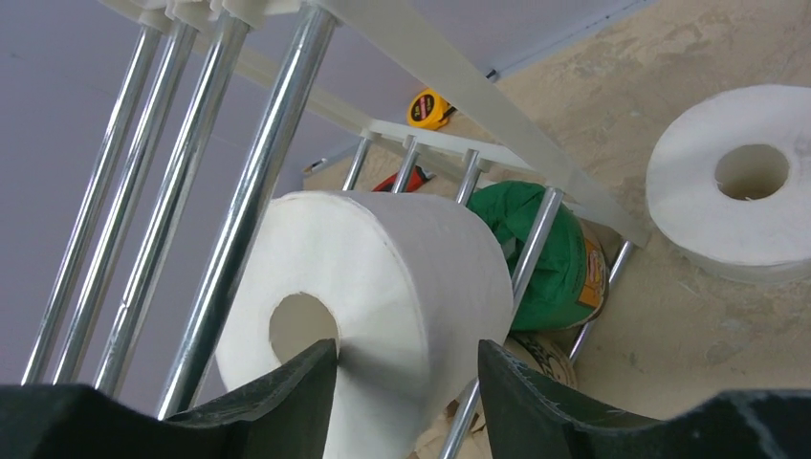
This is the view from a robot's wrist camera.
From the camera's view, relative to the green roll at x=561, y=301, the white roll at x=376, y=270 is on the left.
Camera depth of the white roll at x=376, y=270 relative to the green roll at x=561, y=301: closer.
